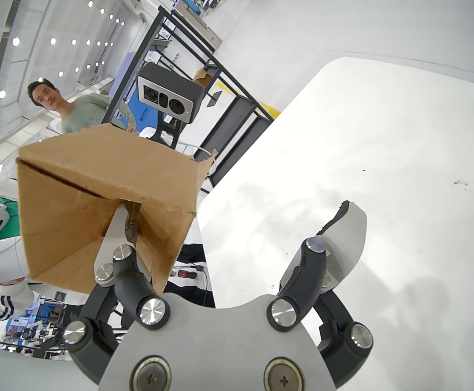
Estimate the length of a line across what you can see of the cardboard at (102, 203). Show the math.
True span: about 12.2 cm
Opposite edges: (77, 291), (123, 131)
Span in the image = sqrt((123 - 77)^2 + (291 - 131)^2) = 166 px
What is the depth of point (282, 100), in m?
1.583
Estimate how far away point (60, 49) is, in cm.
390.8
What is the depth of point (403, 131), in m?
0.244
